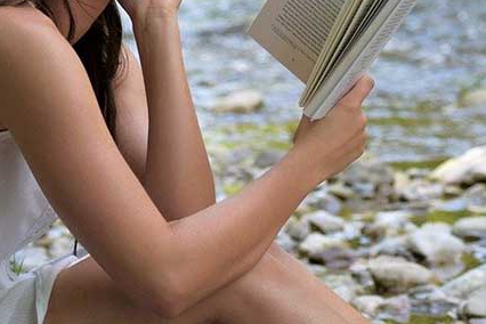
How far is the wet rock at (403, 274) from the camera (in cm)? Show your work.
Edge pixels: (367, 272), (433, 277)
Real size ≈ 18.5 cm
Size in the image = √((433 - 367)² + (277 - 272)²) = 66 px
Focal length ≈ 1490 px
Depth = focal length × real size / size in the image = 1490 × 18.5 / 66 = 417.7 cm
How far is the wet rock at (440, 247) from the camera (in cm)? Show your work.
Edge pixels: (408, 245), (466, 245)
Real size ≈ 17.5 cm
Size in the image = 466 - 408 = 58 px
Depth = focal length × real size / size in the image = 1490 × 17.5 / 58 = 449.6 cm
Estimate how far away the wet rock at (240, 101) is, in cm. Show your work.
Edge pixels: (211, 105), (264, 101)
Real size ≈ 26.8 cm
Size in the image = √((264 - 211)² + (105 - 101)²) = 53 px
Depth = focal length × real size / size in the image = 1490 × 26.8 / 53 = 753.4 cm
